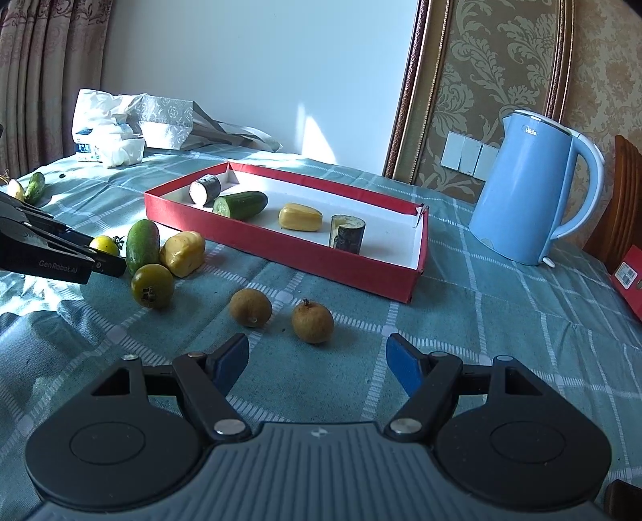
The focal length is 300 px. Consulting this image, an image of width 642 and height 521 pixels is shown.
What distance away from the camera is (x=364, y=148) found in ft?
2.494

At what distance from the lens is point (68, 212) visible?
30.5 cm

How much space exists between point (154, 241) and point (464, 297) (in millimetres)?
311

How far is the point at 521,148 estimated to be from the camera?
0.353 m

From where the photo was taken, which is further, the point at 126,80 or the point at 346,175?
the point at 126,80

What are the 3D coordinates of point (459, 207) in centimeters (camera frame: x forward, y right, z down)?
(55.2, 28.3, -12.1)

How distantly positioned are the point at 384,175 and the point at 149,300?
0.629 m

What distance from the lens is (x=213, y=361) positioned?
0.302 ft

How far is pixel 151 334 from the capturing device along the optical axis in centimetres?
18.6

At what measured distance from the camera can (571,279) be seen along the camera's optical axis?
1.273ft

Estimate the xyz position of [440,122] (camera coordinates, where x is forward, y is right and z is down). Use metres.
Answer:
(0.608, 0.288, -0.343)

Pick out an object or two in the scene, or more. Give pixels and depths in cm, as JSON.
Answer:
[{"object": "tomato", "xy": [103, 245], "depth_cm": 21.6}, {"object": "blue kettle", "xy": [530, 192], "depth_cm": 35.8}]

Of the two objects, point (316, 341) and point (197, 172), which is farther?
point (197, 172)

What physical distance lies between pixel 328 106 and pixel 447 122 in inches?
12.77

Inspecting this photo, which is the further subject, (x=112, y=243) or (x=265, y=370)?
(x=112, y=243)

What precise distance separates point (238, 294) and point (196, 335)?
0.043m

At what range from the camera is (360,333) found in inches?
8.86

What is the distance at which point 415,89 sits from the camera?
579mm
